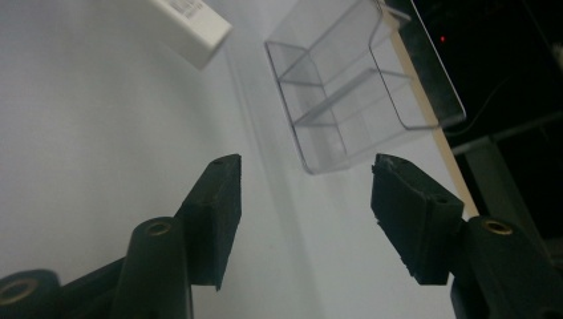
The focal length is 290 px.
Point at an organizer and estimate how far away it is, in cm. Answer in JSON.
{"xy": [347, 83], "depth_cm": 19.0}
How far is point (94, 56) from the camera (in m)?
0.167
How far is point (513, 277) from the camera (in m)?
0.050
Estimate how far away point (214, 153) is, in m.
0.189
